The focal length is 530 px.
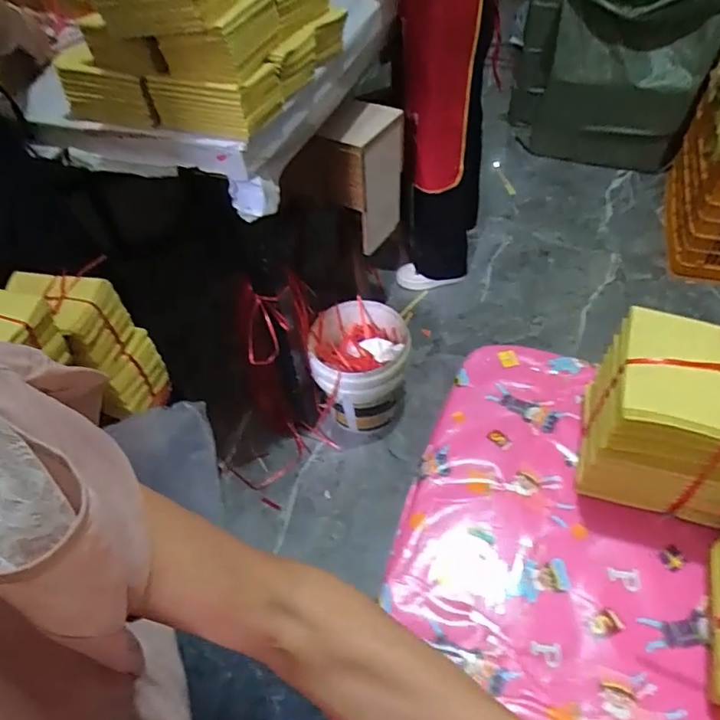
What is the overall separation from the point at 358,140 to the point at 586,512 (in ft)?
3.010

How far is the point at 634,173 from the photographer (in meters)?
1.878

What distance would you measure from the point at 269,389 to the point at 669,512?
44.15 inches

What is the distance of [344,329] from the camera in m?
1.395

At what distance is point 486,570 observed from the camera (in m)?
0.448

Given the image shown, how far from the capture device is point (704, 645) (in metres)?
0.407

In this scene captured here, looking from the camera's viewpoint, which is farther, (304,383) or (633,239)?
(633,239)

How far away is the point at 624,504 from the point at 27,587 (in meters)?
0.457

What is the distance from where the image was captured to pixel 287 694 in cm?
54.6

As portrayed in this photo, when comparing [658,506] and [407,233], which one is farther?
[407,233]

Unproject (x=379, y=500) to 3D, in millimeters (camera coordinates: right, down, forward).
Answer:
(49, 351, 1319)

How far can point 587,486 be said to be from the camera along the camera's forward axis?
47.7 centimetres

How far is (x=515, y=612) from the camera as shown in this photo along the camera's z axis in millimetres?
427

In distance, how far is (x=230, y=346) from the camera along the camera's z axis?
4.769 ft

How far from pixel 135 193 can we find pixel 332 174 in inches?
19.51

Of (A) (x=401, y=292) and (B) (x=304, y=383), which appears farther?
(A) (x=401, y=292)

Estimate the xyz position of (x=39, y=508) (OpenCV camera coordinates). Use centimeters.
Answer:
(-13.0, 6.0, 21.4)

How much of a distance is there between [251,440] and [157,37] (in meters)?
0.964

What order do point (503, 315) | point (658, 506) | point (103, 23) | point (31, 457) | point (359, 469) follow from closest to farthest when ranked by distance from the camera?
point (31, 457)
point (658, 506)
point (103, 23)
point (359, 469)
point (503, 315)

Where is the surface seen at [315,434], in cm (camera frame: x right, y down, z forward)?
(-11.7, 19.9, 140.8)

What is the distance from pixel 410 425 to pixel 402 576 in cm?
95.6

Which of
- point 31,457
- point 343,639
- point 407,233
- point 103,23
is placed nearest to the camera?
point 31,457

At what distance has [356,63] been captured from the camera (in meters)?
1.118
